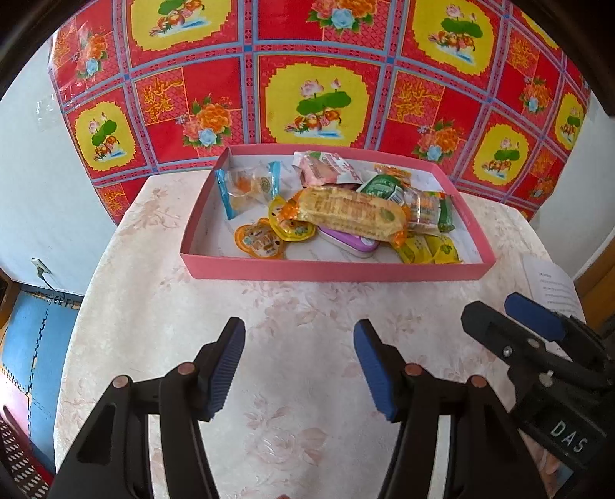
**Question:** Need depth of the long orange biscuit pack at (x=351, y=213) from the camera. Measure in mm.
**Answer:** Close to 174 millimeters.

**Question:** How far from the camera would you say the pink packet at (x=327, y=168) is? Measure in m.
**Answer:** Somewhere near 0.229 meters.

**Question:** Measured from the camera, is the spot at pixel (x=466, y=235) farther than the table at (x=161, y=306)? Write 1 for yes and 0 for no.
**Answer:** 1

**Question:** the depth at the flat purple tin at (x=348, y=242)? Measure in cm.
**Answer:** It's 19.2 centimeters away.

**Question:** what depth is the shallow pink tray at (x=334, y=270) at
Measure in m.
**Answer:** Roughly 0.168 meters from the viewpoint.

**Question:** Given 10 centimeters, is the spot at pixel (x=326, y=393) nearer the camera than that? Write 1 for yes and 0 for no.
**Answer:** 0

